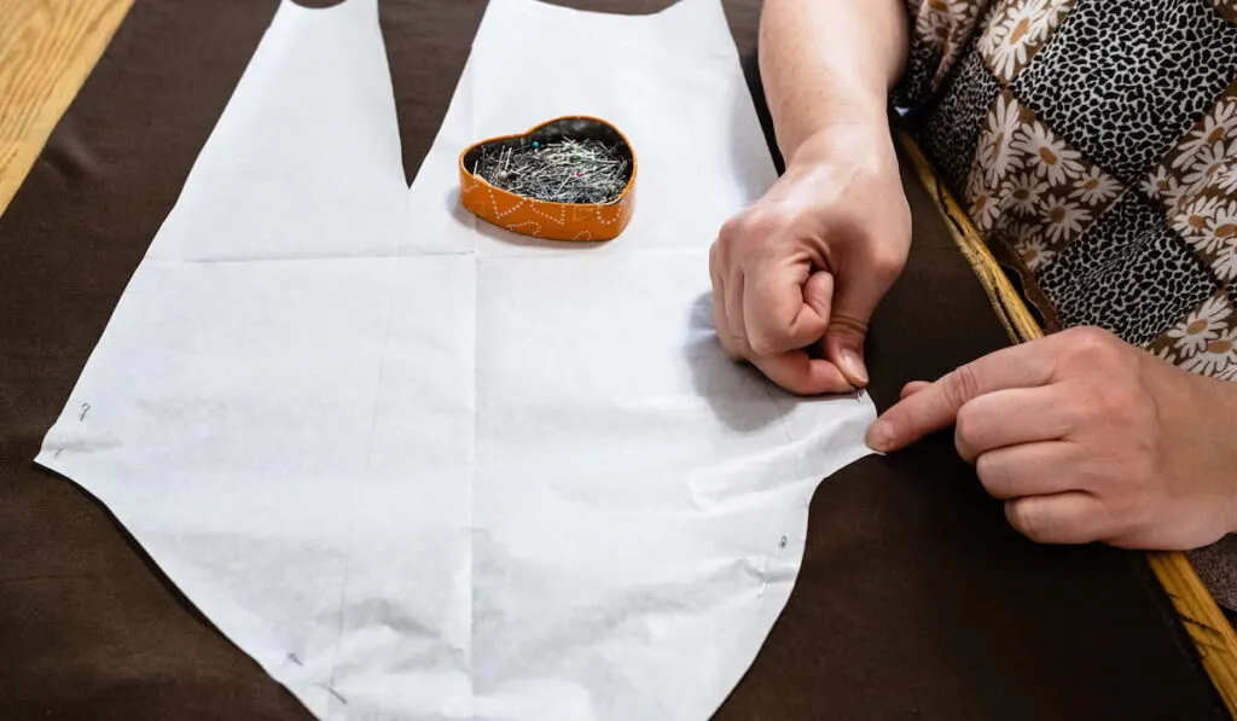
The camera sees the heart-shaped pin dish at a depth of 55.6 cm.
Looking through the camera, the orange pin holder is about 53.2 cm away.
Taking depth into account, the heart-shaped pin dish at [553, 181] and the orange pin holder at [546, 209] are 3.0 cm apart.
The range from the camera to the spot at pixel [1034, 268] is 54.6 cm.
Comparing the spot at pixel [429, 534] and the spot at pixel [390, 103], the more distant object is the spot at pixel [390, 103].
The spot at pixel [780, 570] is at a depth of 43.0 cm.
